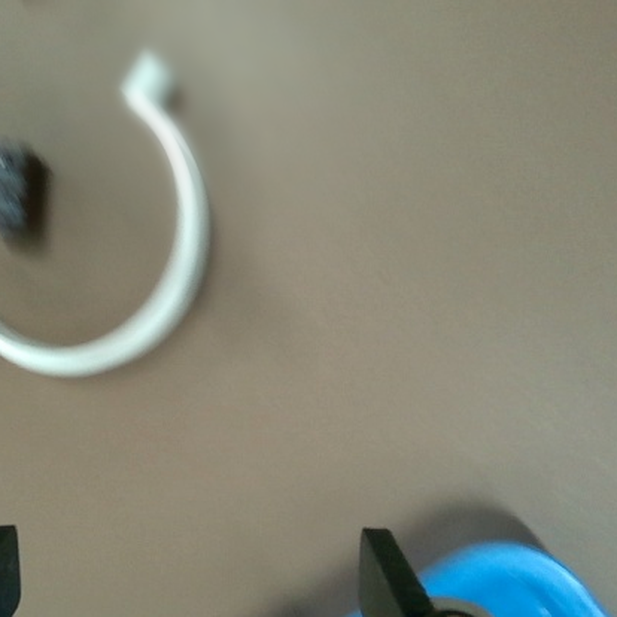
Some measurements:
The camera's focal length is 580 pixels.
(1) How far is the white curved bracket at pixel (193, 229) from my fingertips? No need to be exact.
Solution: 177 mm
